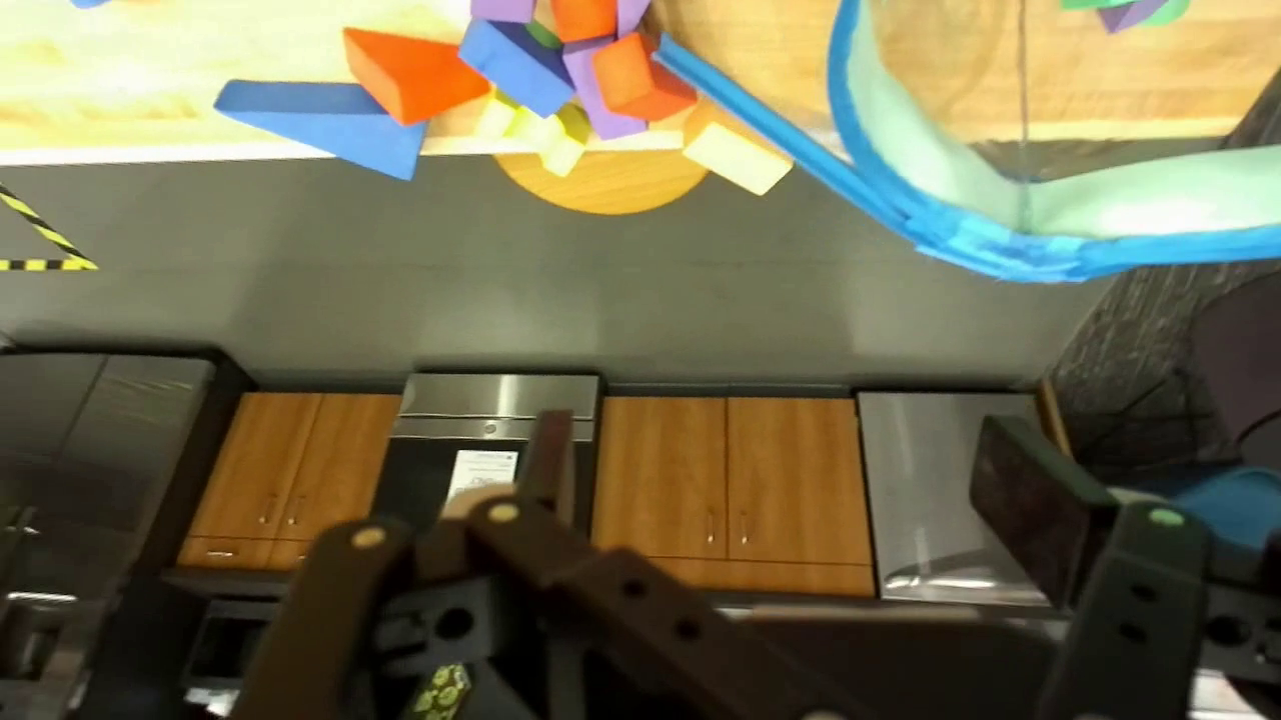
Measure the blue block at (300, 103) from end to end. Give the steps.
Physical size ≈ 15.0 cm
Edges: (236, 80), (420, 147)
Size in pixels = √((420 - 236)² + (147 - 80)²) = 196 px
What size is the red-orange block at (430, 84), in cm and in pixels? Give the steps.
Physical size ≈ 9.5 cm
Edges: (352, 72), (485, 93)
Size in pixels = √((485 - 352)² + (93 - 72)²) = 135 px
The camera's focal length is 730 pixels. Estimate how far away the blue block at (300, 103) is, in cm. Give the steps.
Distance = focal length × physical size / size in pixels = 730 × 15.0 / 196 = 55.9 cm
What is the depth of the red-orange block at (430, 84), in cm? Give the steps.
Distance = focal length × physical size / size in pixels = 730 × 9.5 / 135 = 51.4 cm
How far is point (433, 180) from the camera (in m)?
1.892
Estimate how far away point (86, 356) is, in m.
2.734
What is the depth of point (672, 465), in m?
2.393
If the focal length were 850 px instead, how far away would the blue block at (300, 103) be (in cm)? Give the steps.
Distance = focal length × physical size / size in pixels = 850 × 15.0 / 196 = 65.1 cm
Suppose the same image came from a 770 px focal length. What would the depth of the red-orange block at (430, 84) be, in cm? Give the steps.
Distance = focal length × physical size / size in pixels = 770 × 9.5 / 135 = 54.2 cm
